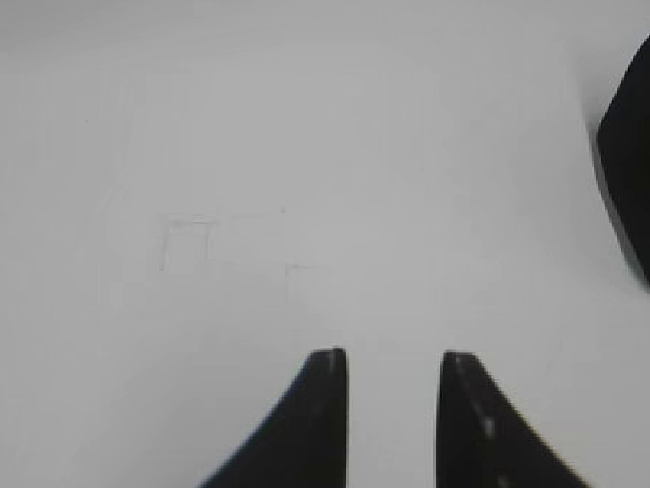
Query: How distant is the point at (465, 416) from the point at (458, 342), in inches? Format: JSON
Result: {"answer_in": 9.5}
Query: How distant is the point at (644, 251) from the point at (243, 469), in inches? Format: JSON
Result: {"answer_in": 12.9}
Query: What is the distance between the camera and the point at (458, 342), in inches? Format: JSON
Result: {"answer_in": 13.0}
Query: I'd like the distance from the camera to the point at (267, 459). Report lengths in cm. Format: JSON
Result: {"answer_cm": 8.5}
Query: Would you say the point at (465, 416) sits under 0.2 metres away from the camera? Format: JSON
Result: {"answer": true}
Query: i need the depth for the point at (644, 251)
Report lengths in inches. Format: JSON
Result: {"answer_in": 14.2}
